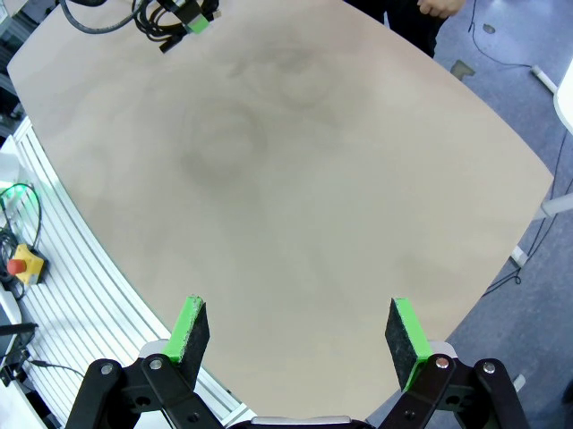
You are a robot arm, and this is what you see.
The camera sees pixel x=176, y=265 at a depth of 45.8cm.
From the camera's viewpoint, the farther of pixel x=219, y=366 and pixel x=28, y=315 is pixel x=28, y=315.
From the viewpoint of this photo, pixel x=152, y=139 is 49.1cm away.
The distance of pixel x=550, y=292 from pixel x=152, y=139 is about 169.3cm.
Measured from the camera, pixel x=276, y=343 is 42.7cm away.
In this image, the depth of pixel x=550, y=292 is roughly 116.5cm.
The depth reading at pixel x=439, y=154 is 43.8cm.
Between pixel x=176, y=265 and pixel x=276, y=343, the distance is 18.3cm.
